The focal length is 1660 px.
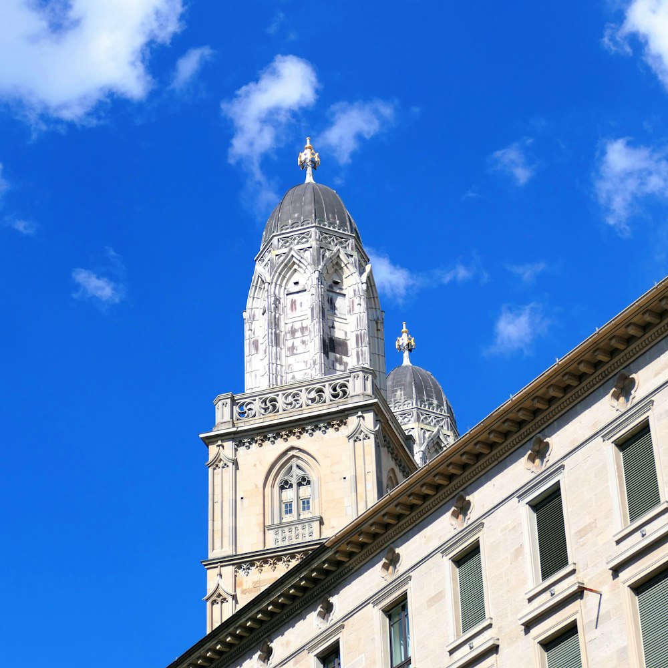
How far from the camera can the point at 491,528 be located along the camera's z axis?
37.5m

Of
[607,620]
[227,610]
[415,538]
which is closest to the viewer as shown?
[607,620]

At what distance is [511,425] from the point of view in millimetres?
37844

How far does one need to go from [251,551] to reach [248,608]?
18918 mm

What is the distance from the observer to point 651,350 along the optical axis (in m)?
34.6

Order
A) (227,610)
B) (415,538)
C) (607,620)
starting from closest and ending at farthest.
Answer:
(607,620) < (415,538) < (227,610)

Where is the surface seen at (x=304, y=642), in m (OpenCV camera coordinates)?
(-0.77, 7.94, 42.66)

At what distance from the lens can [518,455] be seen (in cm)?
3762

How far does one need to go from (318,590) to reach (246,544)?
21.1 meters

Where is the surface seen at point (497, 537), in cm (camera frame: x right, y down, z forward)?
(366, 456, 3712)

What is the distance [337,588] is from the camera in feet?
139

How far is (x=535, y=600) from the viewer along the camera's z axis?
115ft

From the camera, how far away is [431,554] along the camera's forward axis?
129ft

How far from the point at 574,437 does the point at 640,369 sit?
2.30m

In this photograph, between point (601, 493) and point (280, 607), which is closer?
point (601, 493)

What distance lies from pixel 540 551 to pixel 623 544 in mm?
2903

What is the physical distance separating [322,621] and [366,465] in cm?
2189

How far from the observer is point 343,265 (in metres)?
71.2

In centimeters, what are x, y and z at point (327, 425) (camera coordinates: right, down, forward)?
(-25, 363, 6538)

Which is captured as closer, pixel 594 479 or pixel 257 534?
pixel 594 479

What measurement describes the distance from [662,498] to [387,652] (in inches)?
384

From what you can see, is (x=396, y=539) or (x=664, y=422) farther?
(x=396, y=539)

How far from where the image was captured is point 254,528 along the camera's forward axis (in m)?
64.0
